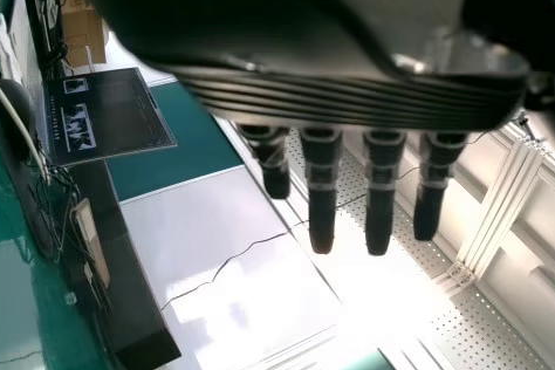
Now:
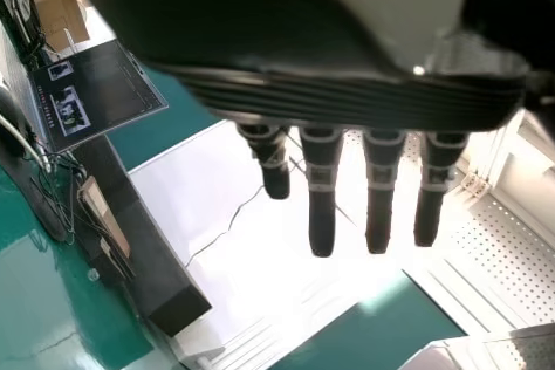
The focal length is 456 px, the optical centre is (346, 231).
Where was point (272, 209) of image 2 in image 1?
[260, 267]
